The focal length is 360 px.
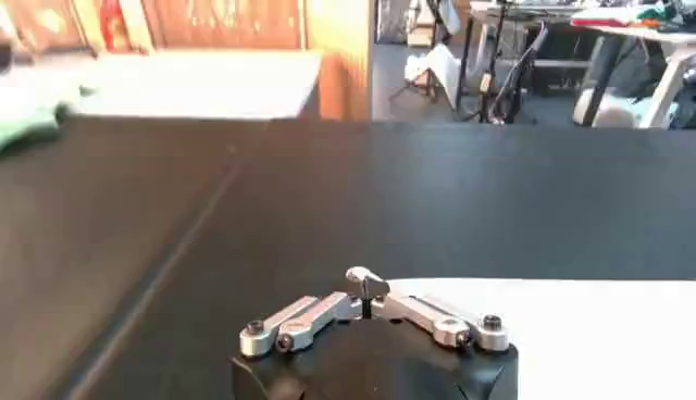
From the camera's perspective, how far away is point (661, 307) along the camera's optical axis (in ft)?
0.78

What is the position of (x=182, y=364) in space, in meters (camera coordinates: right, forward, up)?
(-0.093, 0.204, -0.094)

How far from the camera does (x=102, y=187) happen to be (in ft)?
1.22

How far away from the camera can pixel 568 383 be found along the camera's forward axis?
19.5 centimetres

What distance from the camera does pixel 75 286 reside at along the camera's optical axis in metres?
0.25

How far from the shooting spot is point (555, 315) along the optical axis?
233 mm

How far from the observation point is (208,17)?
1159 mm

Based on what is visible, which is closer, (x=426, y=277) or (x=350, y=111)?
(x=426, y=277)

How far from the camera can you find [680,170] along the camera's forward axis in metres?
0.40

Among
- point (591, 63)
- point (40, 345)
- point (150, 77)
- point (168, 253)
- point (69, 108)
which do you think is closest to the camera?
point (40, 345)

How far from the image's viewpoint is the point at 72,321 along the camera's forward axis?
228mm

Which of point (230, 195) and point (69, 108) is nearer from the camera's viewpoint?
point (230, 195)

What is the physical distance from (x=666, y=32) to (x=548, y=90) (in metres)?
2.52

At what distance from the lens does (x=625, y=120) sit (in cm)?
243.4

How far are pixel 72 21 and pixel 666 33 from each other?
2.23m

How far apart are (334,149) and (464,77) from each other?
317.4 cm

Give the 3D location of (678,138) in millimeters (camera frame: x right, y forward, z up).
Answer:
(442, 474, 82)

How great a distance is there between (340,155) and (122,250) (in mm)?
246

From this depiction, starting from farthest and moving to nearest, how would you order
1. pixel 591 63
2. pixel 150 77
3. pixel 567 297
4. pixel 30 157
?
1. pixel 591 63
2. pixel 150 77
3. pixel 30 157
4. pixel 567 297

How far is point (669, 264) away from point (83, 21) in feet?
5.67

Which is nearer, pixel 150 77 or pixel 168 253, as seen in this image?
pixel 168 253

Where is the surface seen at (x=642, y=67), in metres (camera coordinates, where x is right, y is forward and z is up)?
(2.146, 2.577, 0.956)

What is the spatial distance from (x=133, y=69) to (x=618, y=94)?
3.02m
